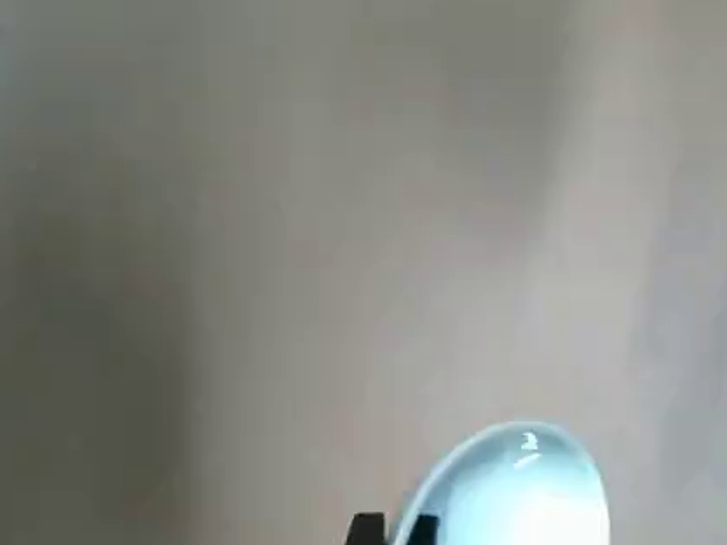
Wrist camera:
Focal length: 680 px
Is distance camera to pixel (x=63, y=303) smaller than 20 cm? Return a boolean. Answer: false
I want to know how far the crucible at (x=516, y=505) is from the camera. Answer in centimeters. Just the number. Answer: 15.9
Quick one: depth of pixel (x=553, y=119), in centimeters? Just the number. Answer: 38.9
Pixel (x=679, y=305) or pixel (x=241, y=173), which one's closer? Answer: pixel (x=241, y=173)
